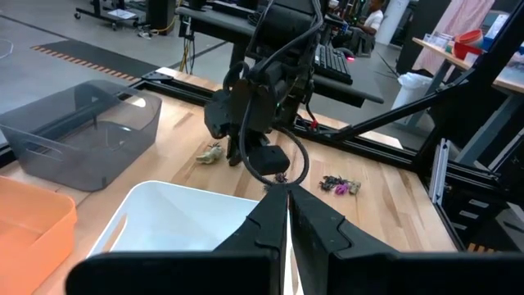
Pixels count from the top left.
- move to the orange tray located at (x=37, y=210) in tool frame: left 10.5 inches / down 4.3 inches / forward 6.2 inches
